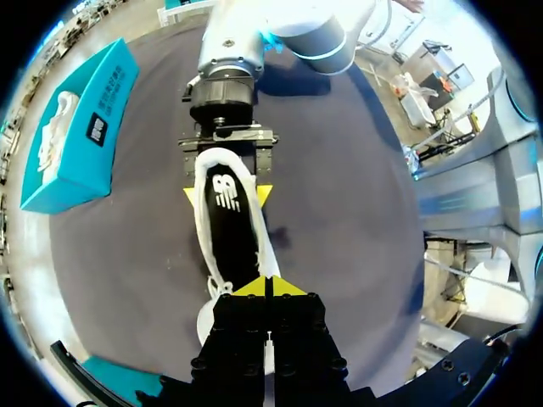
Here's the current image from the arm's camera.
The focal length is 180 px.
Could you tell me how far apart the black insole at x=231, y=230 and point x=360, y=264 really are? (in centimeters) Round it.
23
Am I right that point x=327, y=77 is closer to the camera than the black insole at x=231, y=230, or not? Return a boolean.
False
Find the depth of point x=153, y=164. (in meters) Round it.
0.26
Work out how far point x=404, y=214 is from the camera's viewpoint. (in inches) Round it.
12
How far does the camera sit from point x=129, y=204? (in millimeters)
247
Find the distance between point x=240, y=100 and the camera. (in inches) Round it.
6
